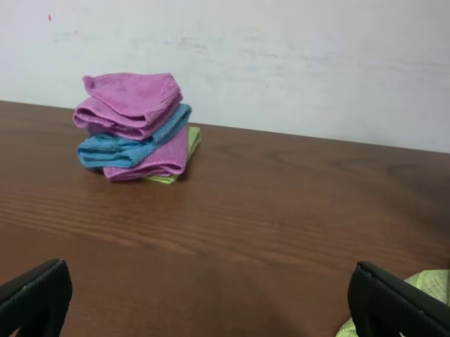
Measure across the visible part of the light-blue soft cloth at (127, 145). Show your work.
Real size ≈ 16.0 cm
Edges: (80, 162), (184, 125)
Size in the image = √((184 - 80)² + (162 - 125)²) = 110 px
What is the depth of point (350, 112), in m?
0.603
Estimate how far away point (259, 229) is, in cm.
36.7
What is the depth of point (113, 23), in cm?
59.8
